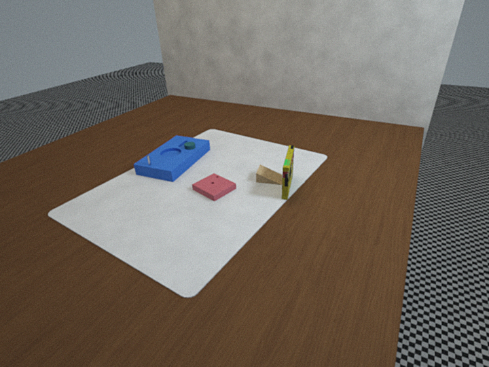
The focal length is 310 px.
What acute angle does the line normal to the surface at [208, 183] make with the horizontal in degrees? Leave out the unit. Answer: 89
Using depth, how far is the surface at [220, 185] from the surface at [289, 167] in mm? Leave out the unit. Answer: 151
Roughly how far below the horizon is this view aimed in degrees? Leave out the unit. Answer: 31
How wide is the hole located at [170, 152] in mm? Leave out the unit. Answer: 51
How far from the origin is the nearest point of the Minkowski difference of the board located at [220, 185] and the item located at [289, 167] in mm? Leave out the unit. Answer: 99
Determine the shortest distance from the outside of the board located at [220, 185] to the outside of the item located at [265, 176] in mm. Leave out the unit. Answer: 49
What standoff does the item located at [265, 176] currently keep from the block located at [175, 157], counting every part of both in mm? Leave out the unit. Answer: 169
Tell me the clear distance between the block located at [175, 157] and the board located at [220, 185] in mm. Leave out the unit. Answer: 59
